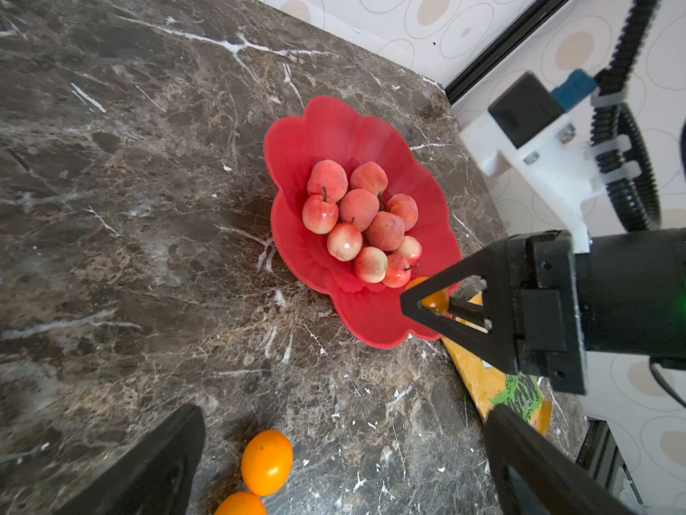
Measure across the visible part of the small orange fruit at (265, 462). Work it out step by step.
Physical size ~ 3.2 cm
Edge pixels: (243, 455), (290, 470)
Size in pixels = sqrt((290 - 243)**2 + (470 - 455)**2) = 49 px
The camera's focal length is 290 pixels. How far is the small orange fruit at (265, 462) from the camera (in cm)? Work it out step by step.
Distance = focal length * physical size / size in pixels = 290 * 3.2 / 49 = 18.9 cm
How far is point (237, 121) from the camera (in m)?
0.290
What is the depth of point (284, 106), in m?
0.337
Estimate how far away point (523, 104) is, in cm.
15.5
